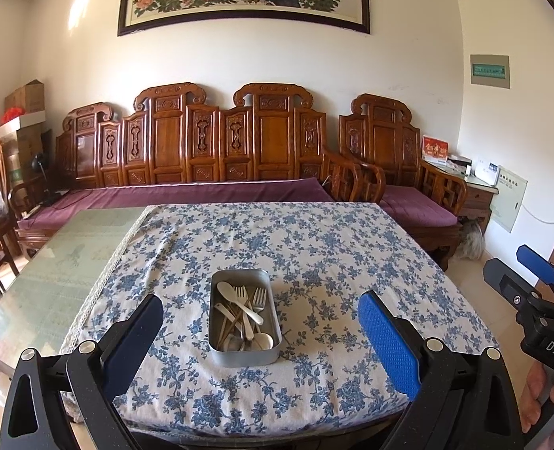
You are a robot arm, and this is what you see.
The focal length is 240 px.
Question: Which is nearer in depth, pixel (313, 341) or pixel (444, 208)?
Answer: pixel (313, 341)

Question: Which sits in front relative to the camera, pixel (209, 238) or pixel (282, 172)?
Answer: pixel (209, 238)

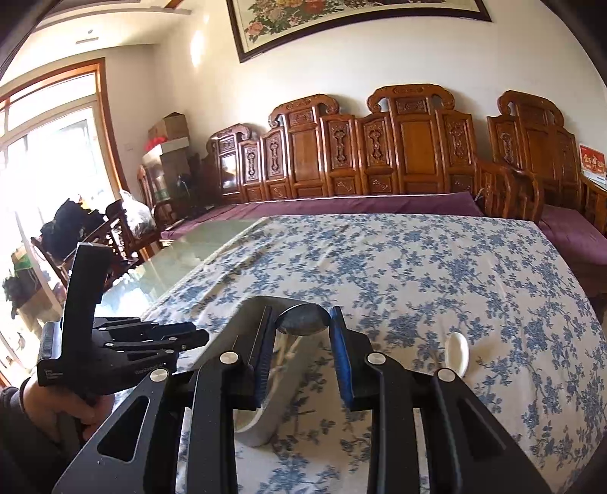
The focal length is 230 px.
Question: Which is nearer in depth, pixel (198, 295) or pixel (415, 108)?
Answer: pixel (198, 295)

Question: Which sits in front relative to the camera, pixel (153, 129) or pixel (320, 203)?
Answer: pixel (320, 203)

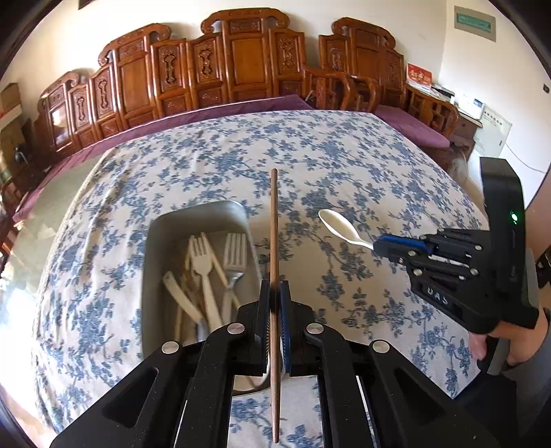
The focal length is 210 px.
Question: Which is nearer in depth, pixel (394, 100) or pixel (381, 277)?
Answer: pixel (381, 277)

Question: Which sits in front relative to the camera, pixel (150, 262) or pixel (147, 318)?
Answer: pixel (147, 318)

